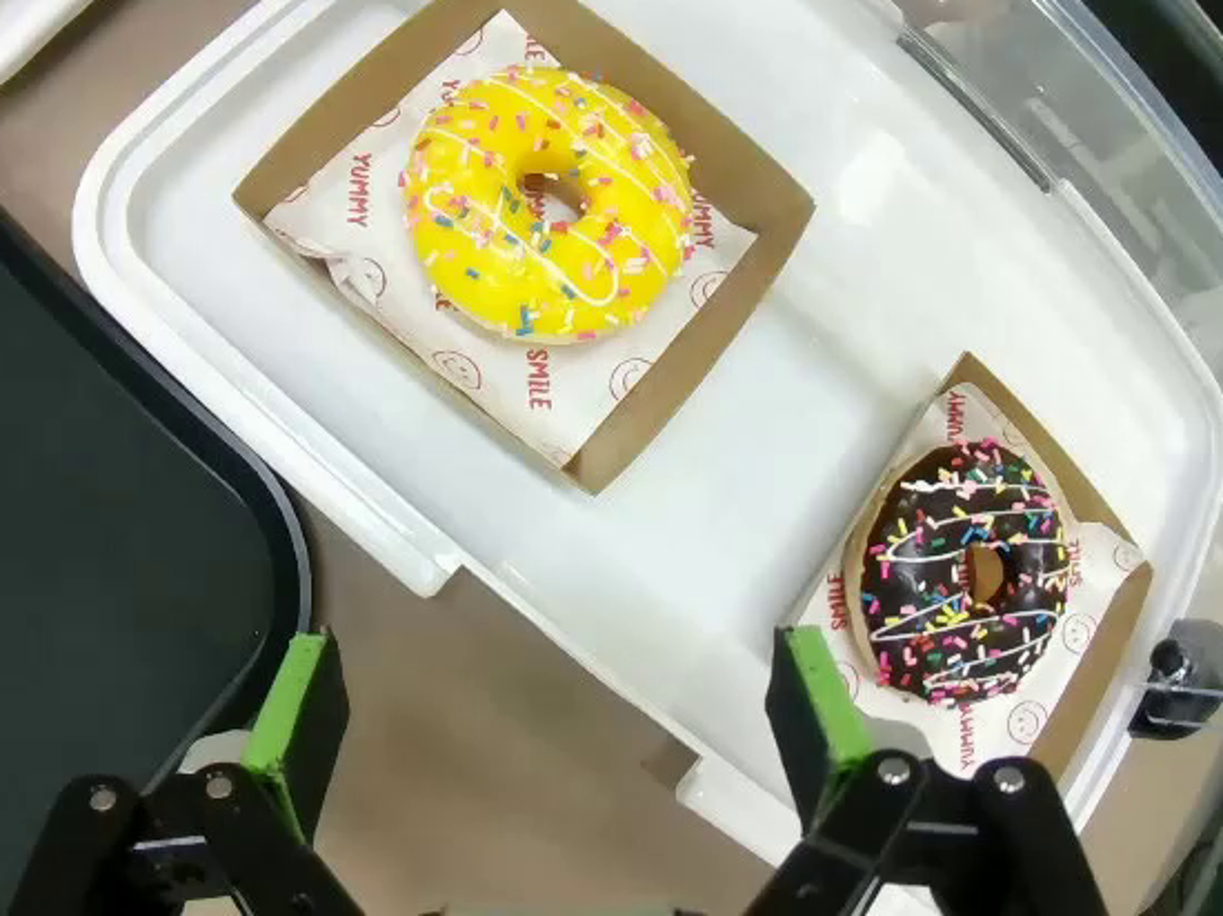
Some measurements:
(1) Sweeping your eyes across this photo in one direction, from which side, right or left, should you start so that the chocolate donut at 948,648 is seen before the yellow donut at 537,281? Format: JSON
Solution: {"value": "right"}
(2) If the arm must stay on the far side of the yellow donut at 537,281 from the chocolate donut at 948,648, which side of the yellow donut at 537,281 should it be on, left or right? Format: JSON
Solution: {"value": "left"}
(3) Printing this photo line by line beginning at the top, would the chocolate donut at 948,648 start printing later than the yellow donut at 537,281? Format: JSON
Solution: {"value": "yes"}
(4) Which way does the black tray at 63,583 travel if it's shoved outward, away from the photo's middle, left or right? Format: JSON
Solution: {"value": "left"}
